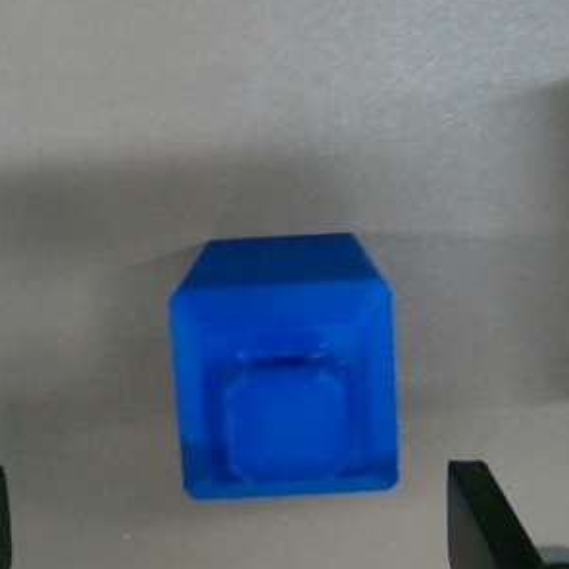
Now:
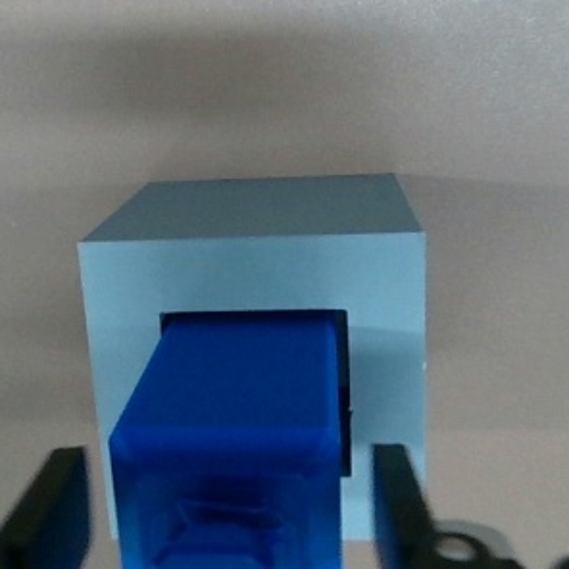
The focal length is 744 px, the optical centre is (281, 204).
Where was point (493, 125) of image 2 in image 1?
out of view
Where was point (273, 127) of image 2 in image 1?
out of view
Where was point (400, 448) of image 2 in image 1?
on the gripper
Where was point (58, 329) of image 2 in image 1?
[493, 281]
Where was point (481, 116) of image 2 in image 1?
out of view
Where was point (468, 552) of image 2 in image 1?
on the gripper
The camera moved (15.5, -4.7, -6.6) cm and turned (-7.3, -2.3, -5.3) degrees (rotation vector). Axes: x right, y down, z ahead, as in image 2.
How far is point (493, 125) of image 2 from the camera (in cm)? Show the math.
Same point in image 1: out of view, so can't triangulate
Estimated depth ≈ 25.8 cm
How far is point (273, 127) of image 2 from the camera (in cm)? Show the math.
Same point in image 1: out of view, so can't triangulate
Estimated depth ≈ 26.2 cm
